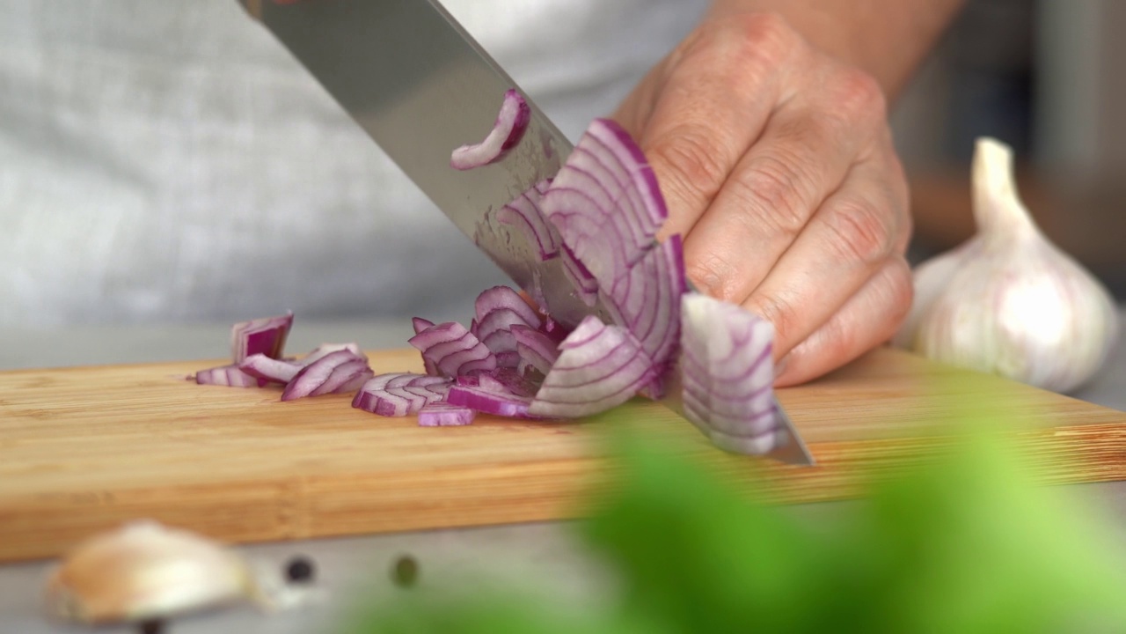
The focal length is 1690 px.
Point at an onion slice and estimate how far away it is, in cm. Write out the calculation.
Location: (728, 374)
Opposite edges: (706, 296), (750, 453)
Span in the image = √((750 − 706)² + (453 − 296)²) = 163 px
Real span ≈ 3.8 cm
Distance = focal length × real span ÷ span in the image = 1690 × 3.8 ÷ 163 = 39.4 cm
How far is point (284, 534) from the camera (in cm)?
37.3
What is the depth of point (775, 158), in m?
0.50
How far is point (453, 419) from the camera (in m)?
0.42
